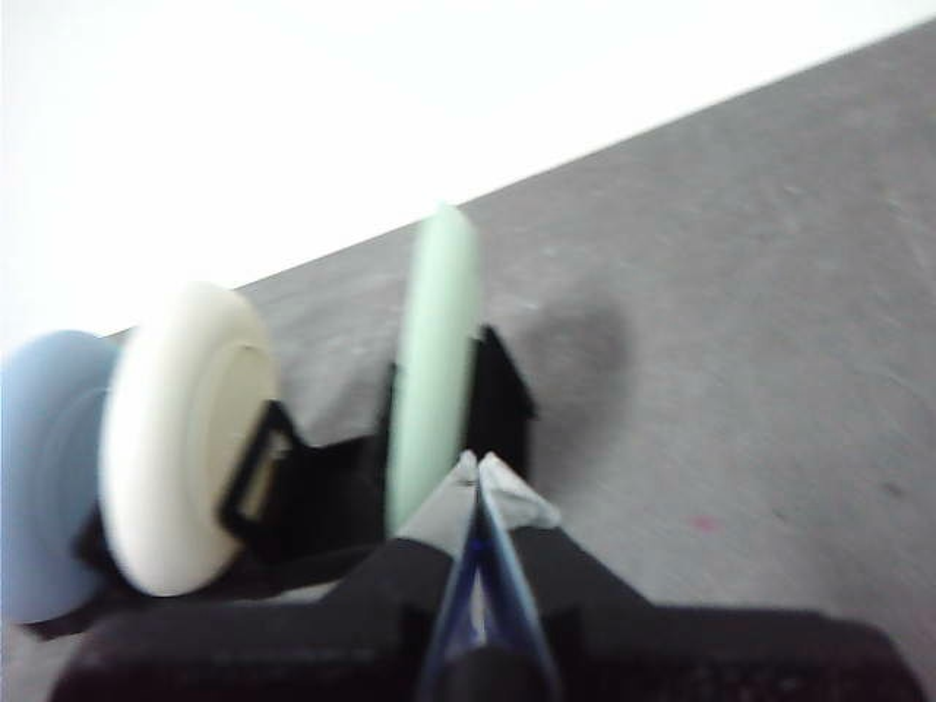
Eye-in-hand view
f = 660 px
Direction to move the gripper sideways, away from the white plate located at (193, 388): right.
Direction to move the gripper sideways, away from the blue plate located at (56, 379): right.
